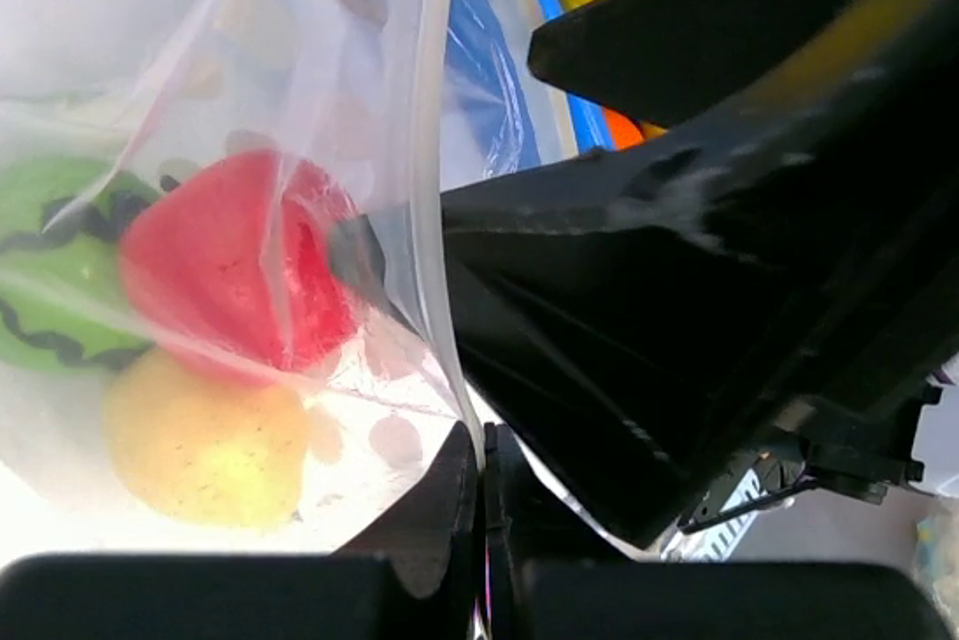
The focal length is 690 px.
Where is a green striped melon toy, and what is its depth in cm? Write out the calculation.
Location: (34, 253)
Endpoints: (53, 156), (53, 369)
Apparent size = 369 - 156 = 213 px
Actual size: about 8.8 cm
Depth = focal length * actual size / apparent size = 690 * 8.8 / 213 = 28.5 cm
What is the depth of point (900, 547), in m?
0.707
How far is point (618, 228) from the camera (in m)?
0.093
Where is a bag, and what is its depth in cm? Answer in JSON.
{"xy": [151, 342], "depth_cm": 27.4}
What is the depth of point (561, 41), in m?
0.177
